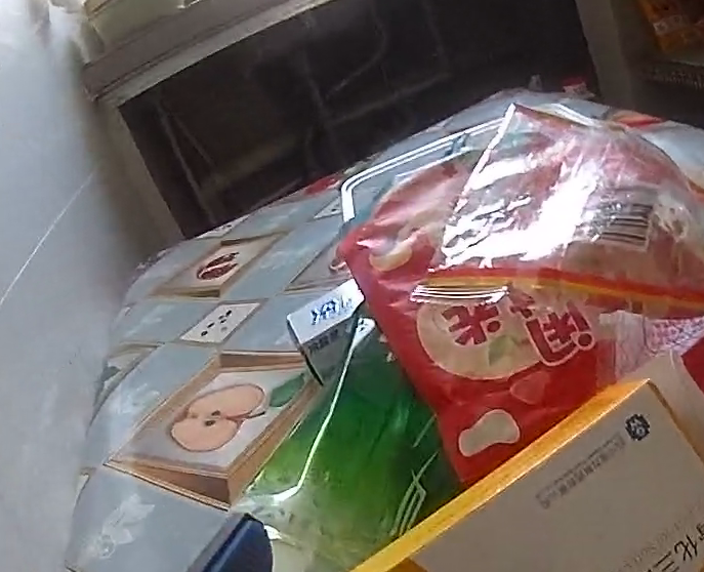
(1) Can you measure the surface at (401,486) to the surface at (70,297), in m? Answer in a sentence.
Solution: My estimate is 0.524 m.
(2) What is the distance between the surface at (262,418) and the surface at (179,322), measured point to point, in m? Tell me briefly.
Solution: Close to 0.222 m.
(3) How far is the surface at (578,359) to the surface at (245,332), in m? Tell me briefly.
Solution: Roughly 0.324 m.
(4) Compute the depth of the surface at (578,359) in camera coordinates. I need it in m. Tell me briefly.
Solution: Somewhere near 0.228 m.
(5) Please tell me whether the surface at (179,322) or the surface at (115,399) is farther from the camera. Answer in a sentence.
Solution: The surface at (179,322) is farther.
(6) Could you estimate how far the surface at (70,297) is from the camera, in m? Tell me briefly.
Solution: Roughly 0.634 m from the viewpoint.
